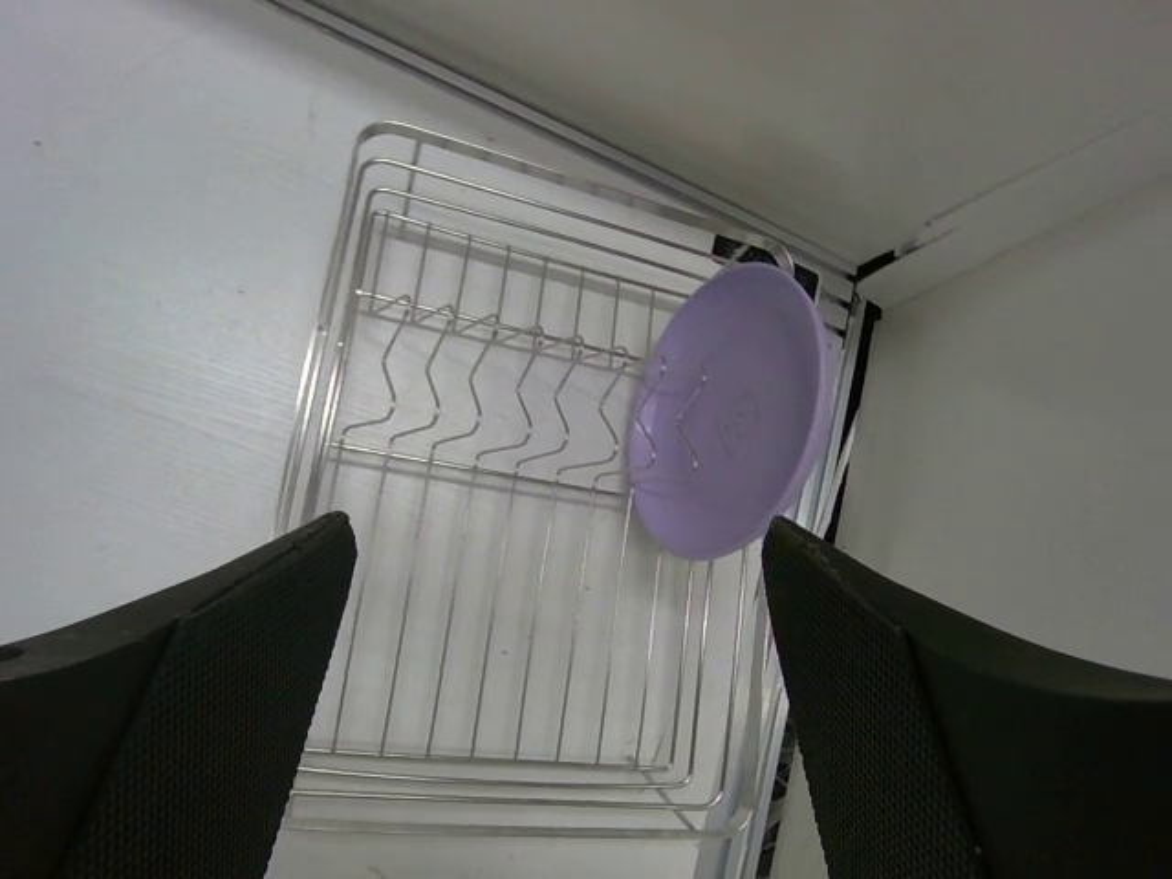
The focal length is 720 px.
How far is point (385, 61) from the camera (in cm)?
54.8
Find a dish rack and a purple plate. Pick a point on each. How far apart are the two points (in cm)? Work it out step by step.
Dish rack: at (542, 676), depth ≈ 52.3 cm
Purple plate: at (729, 425), depth ≈ 48.6 cm
Offset in the image plane ≈ 22.3 cm
Depth offset = 52.3 − 48.6 = 3.7 cm
Distance = √(offset in the image plane² + depth offset²) = √(22.3² + 3.7²) = 22.6 cm
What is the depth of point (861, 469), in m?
0.674
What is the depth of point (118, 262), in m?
0.468
